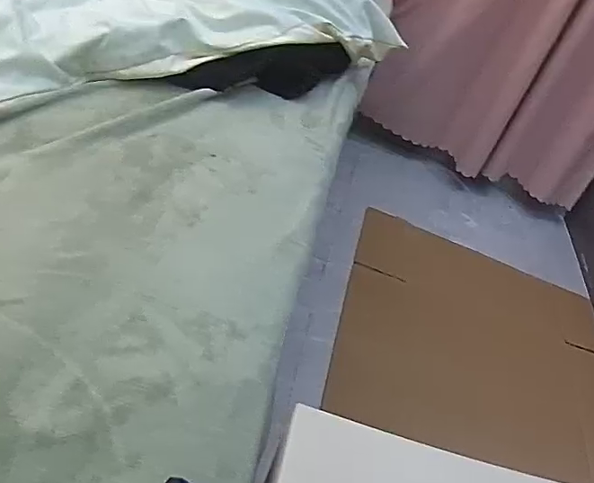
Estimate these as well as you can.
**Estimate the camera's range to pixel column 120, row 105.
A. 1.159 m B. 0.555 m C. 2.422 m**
B.

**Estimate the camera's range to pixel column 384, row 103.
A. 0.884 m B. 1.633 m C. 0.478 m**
B.

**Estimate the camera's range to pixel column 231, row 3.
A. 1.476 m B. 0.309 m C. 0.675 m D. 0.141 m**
C.

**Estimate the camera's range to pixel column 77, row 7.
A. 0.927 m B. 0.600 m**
B.

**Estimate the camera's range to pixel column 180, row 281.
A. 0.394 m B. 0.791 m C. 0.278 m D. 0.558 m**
A.

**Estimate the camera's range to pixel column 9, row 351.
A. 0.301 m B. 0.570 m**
A.

